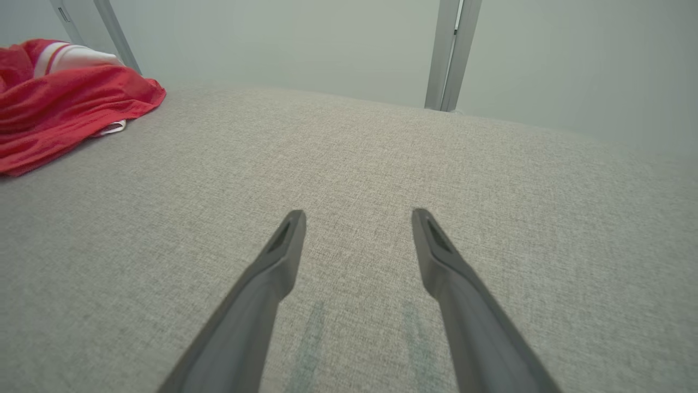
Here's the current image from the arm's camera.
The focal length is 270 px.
From the viewpoint of this photo, point x=114, y=343 is 12.8 centimeters away.
From the viewpoint of this photo, the garment near x=60, y=103 is 26.1 centimeters away.
From the viewpoint of this photo, point x=342, y=274 is 15.7 centimeters away.
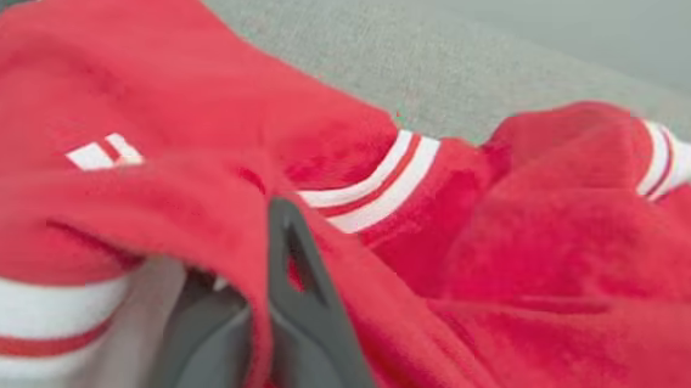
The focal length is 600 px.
From the viewpoint of this photo, point x=387, y=95 is 28.1 centimeters away.
From the viewpoint of this photo, point x=420, y=51 is 30.5 centimeters away.
From the viewpoint of this photo, point x=290, y=18 is 29.9 centimeters away.
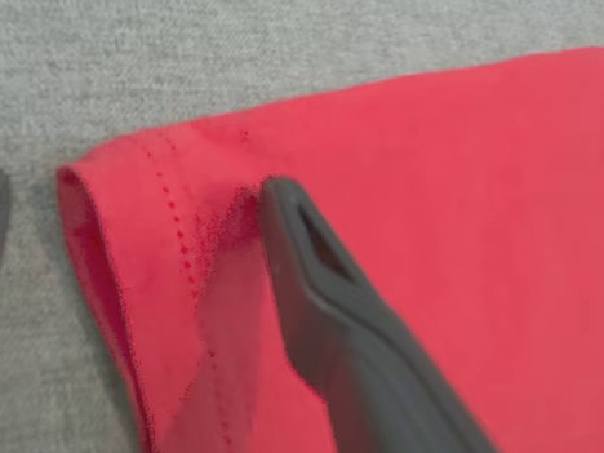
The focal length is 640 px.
From the viewpoint of this photo, point x=49, y=253 is 8.8 centimeters away.
From the viewpoint of this photo, point x=30, y=192 is 8.7 centimeters away.
From the viewpoint of this photo, point x=48, y=338 is 8.6 centimeters away.
